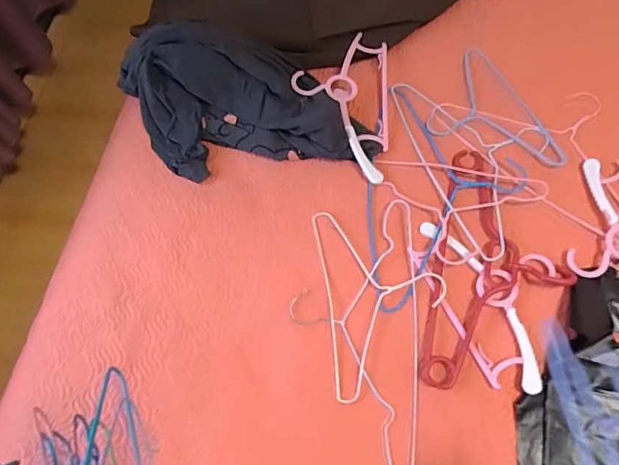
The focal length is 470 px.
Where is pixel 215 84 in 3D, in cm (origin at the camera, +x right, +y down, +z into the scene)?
(-16.2, -25.4, 80.3)

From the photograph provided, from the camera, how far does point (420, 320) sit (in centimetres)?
68.2

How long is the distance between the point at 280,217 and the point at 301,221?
3.6cm

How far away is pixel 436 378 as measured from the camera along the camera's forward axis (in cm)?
64.8

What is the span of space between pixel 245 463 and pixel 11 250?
4.075 ft

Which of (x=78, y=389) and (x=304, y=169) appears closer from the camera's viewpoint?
(x=78, y=389)

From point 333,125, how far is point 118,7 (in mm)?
1348

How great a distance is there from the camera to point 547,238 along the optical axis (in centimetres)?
71.8

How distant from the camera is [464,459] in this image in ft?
2.010

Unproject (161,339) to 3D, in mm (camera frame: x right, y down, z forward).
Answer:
(-228, 165, 717)

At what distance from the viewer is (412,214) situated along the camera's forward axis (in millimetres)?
742

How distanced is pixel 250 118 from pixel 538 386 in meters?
0.608

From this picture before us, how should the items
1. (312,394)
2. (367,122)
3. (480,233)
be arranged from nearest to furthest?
(312,394), (480,233), (367,122)

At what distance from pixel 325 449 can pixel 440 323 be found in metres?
0.240

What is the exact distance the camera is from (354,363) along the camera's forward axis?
671mm

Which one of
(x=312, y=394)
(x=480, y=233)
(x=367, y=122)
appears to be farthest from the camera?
(x=367, y=122)

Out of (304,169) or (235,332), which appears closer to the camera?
(235,332)

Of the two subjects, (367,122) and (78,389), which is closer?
(78,389)

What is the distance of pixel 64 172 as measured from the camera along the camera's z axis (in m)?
1.610

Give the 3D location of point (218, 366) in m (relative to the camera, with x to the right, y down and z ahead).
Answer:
(-0.137, 0.202, 0.702)

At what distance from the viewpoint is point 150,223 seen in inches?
30.59

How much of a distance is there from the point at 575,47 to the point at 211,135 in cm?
71.7

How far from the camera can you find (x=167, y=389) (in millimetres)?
689
